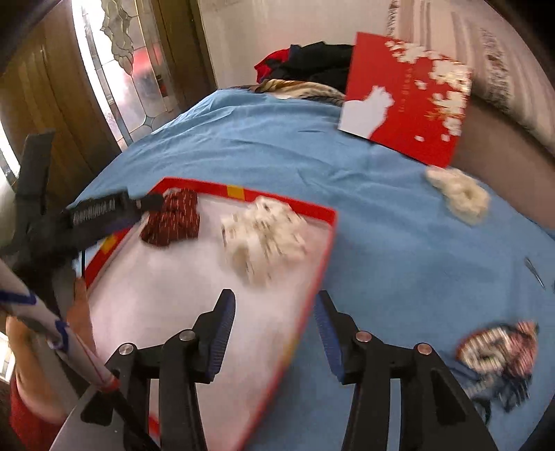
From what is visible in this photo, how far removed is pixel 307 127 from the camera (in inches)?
15.50

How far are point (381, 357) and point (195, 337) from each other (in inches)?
2.81

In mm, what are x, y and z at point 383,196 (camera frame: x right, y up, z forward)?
(148, 59, 260)

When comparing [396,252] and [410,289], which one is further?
[396,252]

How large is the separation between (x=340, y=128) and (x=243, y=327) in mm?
395

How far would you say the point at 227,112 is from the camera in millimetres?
478

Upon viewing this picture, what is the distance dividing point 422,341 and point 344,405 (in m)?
0.092

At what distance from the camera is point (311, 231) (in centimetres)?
22.3

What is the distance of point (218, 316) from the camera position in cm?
9.1

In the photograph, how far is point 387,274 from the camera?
192 mm

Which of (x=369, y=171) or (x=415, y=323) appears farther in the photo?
(x=369, y=171)

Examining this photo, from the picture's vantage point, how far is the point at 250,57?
2.408 feet

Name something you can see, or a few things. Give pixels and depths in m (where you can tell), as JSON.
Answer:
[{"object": "white cherry-print scrunchie", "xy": [264, 236], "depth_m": 0.187}, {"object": "dark red scrunchie", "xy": [172, 222], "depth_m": 0.227}, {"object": "blue cloth", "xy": [399, 226], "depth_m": 0.225}, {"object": "red box lid", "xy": [409, 97], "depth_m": 0.260}, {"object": "cream scrunchie", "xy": [458, 194]}, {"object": "tray", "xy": [323, 250]}]

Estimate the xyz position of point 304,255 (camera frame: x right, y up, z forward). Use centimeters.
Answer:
(2.8, -1.5, 19.8)

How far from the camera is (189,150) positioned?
1.299 ft

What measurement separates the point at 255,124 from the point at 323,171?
234 millimetres

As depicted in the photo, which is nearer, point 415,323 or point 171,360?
point 171,360

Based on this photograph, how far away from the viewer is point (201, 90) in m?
0.847
